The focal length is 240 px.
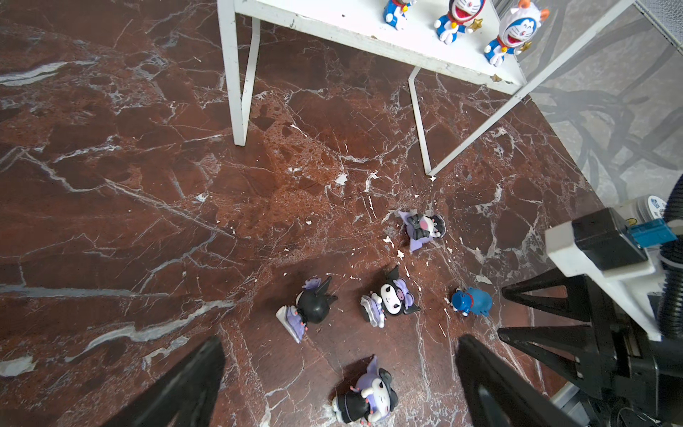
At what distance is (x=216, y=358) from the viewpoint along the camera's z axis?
3.55 inches

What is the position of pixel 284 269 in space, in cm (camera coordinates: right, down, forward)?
(-6.3, 6.0, 26.9)

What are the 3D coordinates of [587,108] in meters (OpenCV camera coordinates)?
(0.574, -0.225, 0.557)

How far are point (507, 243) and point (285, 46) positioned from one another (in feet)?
1.55

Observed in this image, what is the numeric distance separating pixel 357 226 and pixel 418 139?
0.654ft

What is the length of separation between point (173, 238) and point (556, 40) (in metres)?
0.88

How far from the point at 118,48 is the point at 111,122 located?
112 millimetres

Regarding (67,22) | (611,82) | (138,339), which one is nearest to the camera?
(138,339)

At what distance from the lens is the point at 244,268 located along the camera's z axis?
0.845 ft

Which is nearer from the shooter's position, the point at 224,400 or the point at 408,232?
the point at 224,400

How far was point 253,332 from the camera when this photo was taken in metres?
0.24

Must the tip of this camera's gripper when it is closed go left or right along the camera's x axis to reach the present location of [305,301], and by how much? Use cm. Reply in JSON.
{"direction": "left", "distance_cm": 3.3}

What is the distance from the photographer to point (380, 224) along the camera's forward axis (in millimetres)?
327

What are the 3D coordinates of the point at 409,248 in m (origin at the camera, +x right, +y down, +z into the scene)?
(0.089, 0.043, 0.307)

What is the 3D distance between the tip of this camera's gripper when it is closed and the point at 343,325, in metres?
0.18

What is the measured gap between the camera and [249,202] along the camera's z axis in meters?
0.29

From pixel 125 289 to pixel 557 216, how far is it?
0.65 metres

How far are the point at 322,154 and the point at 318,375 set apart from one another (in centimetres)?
25.1

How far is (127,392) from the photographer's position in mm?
197

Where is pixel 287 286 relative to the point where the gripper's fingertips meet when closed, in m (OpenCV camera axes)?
(-0.057, 0.025, 0.169)

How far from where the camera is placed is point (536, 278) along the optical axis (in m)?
0.26

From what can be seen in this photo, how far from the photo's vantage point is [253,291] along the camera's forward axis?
0.25 metres

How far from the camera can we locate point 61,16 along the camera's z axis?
301mm

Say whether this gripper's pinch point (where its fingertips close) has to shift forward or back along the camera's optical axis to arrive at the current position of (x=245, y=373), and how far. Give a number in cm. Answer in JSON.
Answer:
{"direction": "forward", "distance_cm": 13.0}

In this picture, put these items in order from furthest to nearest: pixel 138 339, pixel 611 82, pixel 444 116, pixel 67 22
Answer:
pixel 611 82, pixel 444 116, pixel 67 22, pixel 138 339

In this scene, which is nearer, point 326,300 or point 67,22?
point 326,300

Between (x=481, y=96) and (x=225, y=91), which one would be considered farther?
(x=481, y=96)
